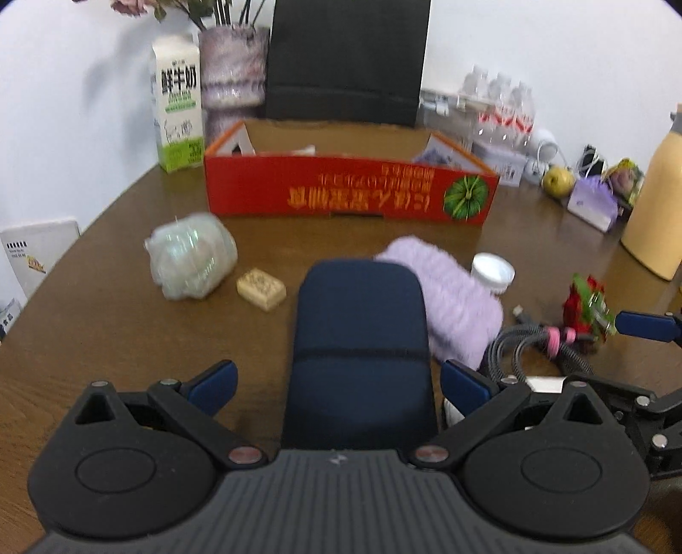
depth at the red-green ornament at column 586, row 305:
0.198 meters
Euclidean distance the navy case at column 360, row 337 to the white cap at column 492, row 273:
0.160 meters
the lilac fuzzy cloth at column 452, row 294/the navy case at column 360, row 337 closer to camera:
the navy case
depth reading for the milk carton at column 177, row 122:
0.402 meters
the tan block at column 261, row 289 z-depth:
0.217 meters
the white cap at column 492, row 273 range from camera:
0.250 meters
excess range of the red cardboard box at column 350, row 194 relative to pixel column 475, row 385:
0.212 meters
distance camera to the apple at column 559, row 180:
0.500 meters
